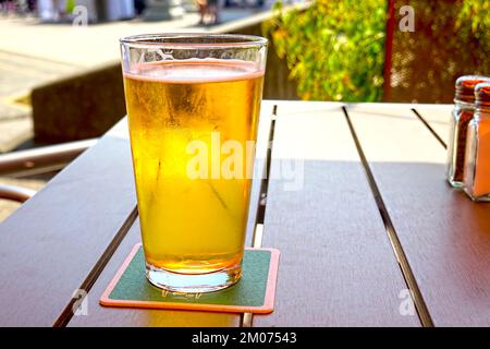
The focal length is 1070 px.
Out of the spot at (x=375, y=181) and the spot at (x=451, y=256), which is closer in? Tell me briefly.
The spot at (x=451, y=256) is closer to the camera.
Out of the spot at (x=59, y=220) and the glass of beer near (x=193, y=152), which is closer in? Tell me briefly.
The glass of beer near (x=193, y=152) is closer to the camera.
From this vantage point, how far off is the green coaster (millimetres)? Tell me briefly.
620 mm or so.
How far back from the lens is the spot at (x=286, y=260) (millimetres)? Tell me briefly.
It's 683 mm away.
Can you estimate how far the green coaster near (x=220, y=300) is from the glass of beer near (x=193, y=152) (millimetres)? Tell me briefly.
Just about 88 mm.
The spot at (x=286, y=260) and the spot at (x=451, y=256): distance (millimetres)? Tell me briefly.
Estimated: 106 mm.
